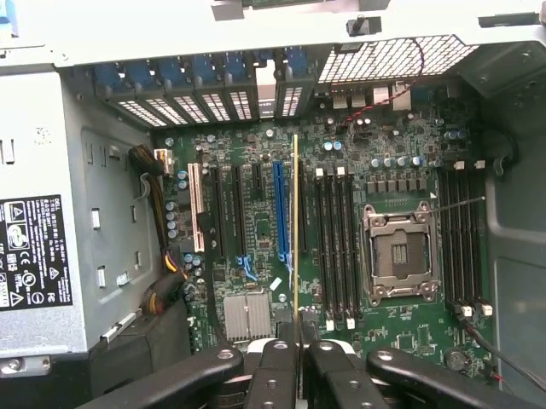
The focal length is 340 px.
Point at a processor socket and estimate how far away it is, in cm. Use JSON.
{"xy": [398, 249], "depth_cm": 33.4}
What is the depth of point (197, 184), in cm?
32.0
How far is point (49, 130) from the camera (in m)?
0.19
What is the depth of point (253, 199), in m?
0.34
